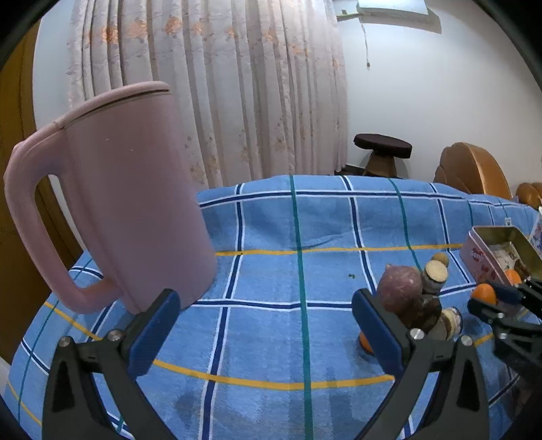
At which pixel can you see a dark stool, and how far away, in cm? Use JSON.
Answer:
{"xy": [383, 149], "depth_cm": 157.2}

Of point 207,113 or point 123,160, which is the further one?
point 207,113

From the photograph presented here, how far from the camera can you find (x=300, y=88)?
4.183 feet

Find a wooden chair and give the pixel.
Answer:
(474, 173)

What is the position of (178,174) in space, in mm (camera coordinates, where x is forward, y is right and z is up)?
(169, -77, 51)

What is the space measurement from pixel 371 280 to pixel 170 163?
234mm

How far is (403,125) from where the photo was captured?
5.682ft

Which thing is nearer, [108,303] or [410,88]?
[108,303]

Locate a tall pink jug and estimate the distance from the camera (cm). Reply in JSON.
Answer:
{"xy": [125, 203], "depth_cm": 13.1}

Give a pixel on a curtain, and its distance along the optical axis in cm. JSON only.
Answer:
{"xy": [210, 85], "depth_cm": 80.9}

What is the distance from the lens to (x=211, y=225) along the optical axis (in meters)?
0.29

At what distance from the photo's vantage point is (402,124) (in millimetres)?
1734

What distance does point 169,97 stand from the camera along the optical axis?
0.459 feet

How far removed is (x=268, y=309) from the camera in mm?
191

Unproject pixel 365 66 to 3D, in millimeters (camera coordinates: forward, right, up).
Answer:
(1565, 1131, 1863)

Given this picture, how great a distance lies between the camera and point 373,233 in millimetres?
250

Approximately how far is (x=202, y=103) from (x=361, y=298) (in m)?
0.99

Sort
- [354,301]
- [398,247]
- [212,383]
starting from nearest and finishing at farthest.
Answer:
[354,301] < [212,383] < [398,247]

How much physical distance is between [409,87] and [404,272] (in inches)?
99.06

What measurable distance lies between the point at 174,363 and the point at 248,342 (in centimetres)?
7.1

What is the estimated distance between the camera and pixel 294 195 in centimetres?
27.1
